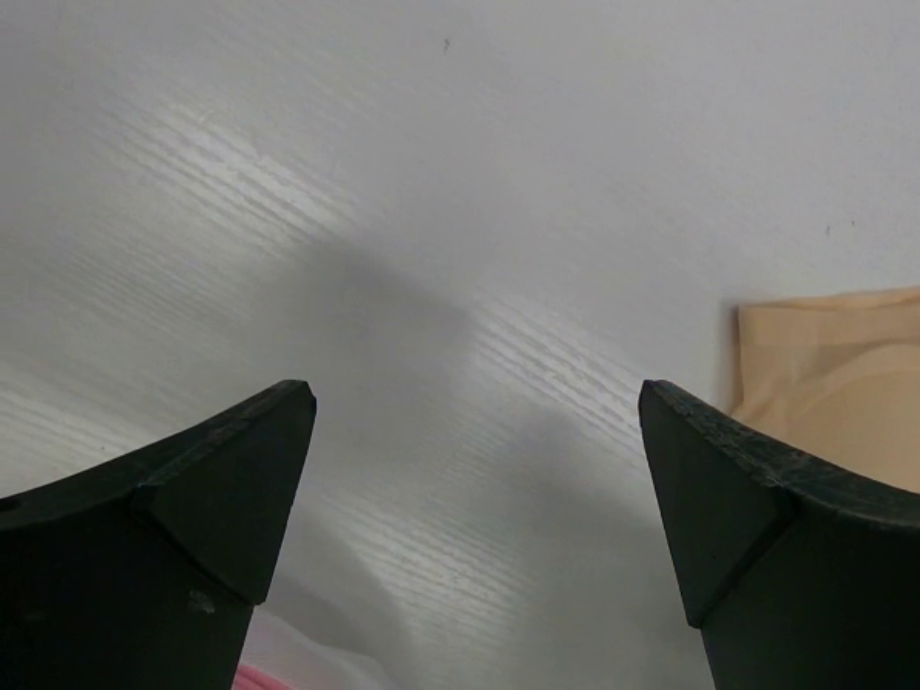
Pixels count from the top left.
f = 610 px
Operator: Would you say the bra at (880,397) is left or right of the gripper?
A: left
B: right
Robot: B
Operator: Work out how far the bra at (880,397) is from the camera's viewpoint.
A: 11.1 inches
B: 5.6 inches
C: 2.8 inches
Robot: A
